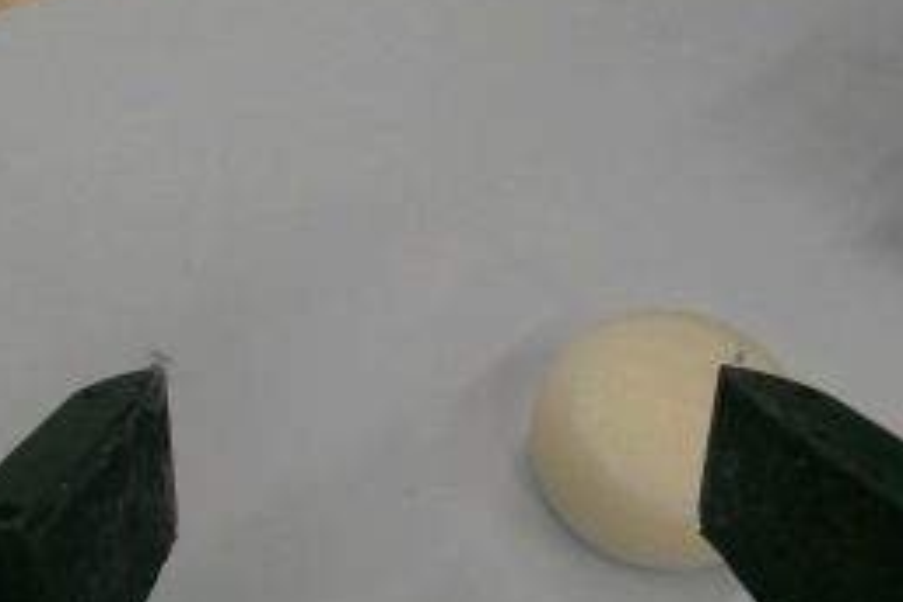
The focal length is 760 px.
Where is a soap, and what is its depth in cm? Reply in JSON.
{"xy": [621, 421], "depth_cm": 18.6}
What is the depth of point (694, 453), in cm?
18.1
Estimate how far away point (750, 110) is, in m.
0.311
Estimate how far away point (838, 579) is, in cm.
7.7
